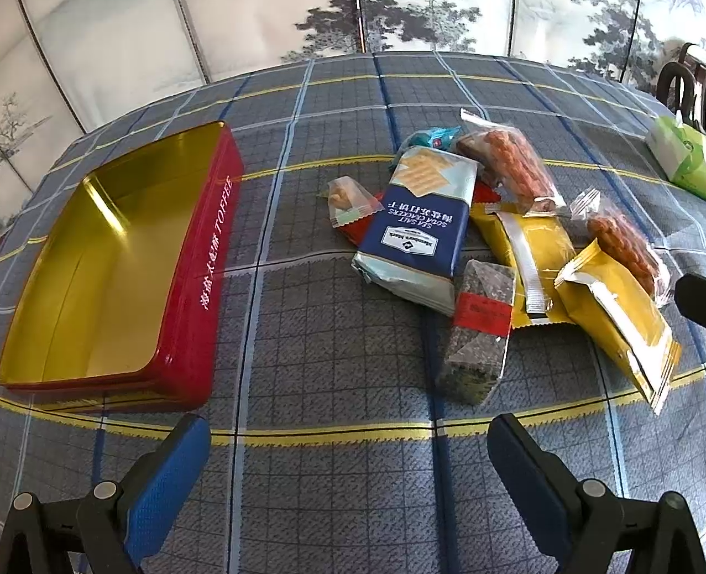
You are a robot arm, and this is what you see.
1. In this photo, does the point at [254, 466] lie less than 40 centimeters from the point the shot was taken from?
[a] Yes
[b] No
a
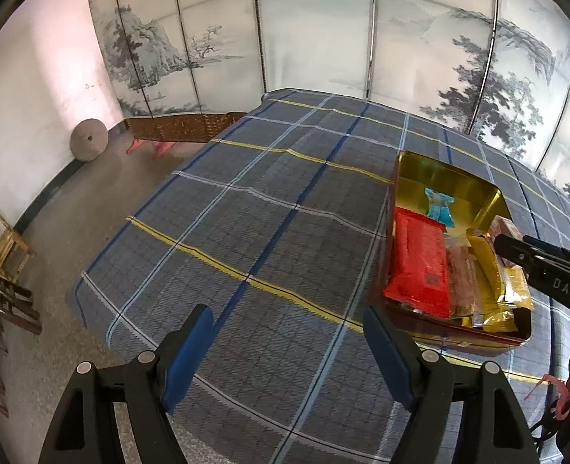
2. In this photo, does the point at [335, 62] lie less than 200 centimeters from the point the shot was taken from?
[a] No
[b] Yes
b
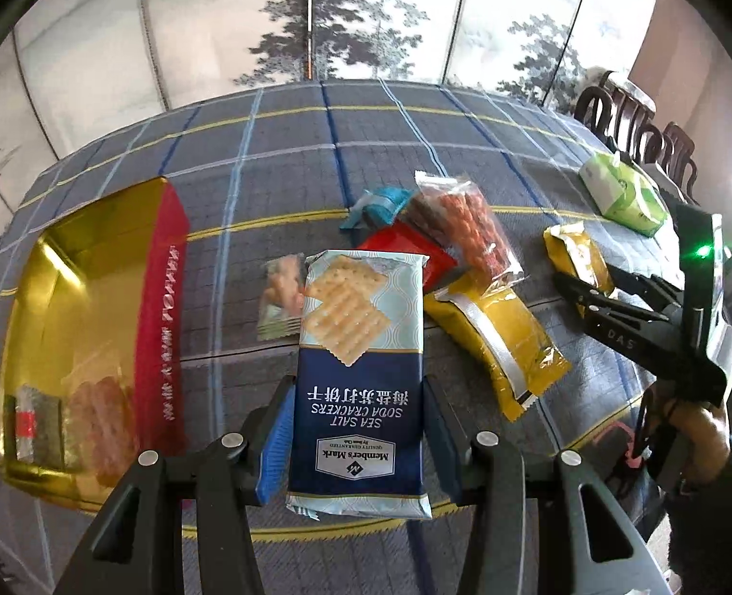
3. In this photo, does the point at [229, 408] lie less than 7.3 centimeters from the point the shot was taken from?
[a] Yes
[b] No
b
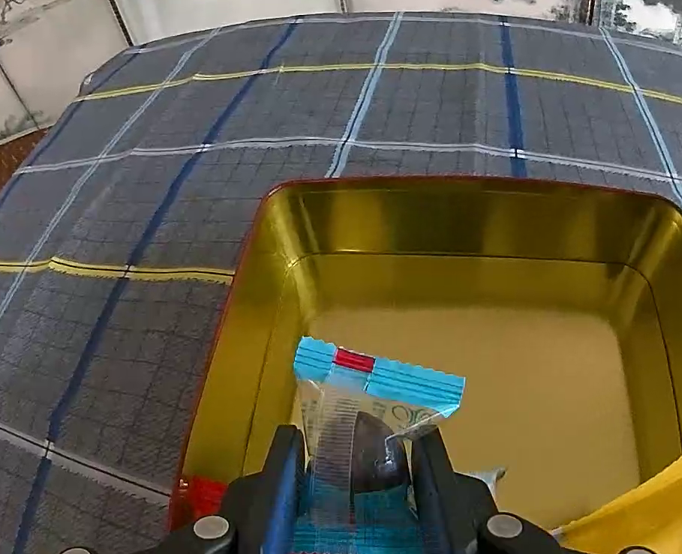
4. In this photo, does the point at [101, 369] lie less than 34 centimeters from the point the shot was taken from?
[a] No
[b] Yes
b
